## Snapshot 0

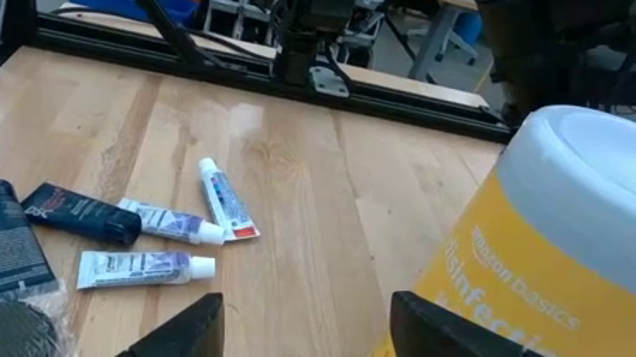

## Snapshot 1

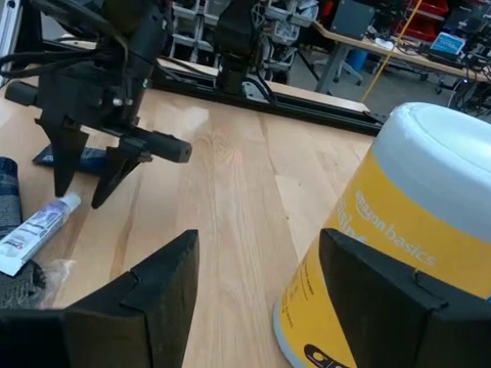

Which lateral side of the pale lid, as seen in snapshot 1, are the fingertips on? left
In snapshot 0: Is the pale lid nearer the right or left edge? left
